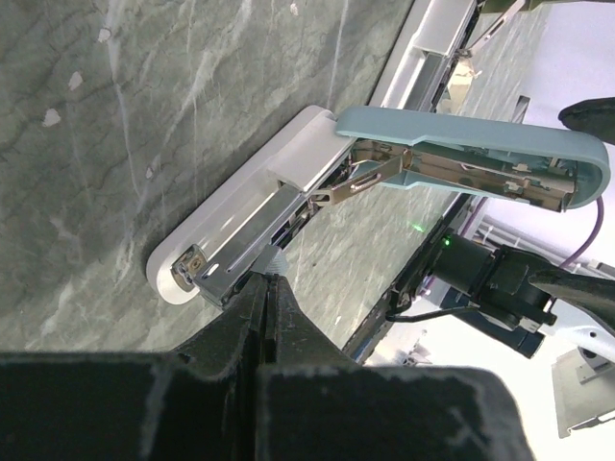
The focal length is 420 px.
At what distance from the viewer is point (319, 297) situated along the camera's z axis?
30.9 cm

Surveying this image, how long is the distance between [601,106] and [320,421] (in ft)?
0.556

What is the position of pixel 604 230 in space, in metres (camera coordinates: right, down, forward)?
(0.500, 0.001, 0.717)

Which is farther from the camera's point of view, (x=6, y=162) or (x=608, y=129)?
(x=608, y=129)

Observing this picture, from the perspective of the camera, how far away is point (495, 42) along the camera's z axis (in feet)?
1.209

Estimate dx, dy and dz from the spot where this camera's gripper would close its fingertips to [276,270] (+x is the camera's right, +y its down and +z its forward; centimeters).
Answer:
(0.2, -0.4, 0.0)

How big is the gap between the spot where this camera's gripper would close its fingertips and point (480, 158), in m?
0.094

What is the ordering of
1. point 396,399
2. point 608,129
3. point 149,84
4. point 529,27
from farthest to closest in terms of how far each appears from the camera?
point 529,27
point 608,129
point 149,84
point 396,399

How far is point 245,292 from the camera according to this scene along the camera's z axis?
120 millimetres

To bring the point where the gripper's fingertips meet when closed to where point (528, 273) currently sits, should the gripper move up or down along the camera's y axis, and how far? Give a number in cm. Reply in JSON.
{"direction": "down", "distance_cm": 2.9}

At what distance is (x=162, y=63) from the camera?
117 mm

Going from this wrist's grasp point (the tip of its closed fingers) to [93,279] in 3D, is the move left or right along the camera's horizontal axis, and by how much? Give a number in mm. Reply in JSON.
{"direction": "left", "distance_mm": 57}

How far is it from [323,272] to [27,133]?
21.6 centimetres

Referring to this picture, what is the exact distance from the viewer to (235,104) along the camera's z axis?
0.148 m

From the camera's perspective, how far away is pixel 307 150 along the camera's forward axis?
0.167 m

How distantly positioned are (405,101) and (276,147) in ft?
0.303

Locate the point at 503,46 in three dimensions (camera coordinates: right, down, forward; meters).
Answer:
(0.184, -0.173, 0.398)

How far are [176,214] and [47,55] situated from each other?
68 millimetres

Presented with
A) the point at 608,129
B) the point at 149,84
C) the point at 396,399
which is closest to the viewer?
the point at 396,399

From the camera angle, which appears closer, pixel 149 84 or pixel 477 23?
pixel 149 84

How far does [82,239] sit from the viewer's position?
121 mm

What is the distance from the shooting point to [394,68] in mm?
221

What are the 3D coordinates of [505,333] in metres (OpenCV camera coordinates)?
(0.413, 0.216, 0.881)

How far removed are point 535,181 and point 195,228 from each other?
124 millimetres

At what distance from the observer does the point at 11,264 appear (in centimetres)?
10.7

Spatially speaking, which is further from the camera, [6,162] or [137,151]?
[137,151]

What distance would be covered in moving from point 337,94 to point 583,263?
77.6 cm
